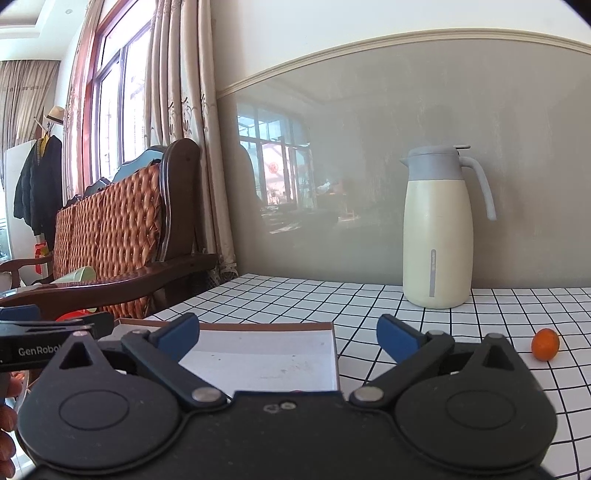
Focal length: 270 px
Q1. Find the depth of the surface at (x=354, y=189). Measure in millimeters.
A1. 589

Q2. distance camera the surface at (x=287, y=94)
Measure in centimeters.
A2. 62.1

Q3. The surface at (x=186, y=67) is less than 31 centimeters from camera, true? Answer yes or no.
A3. No

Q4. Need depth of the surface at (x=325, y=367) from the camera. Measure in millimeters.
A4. 303

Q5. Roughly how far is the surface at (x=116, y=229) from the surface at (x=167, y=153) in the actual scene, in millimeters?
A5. 343

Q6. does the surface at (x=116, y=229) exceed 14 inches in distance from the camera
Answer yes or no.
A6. Yes

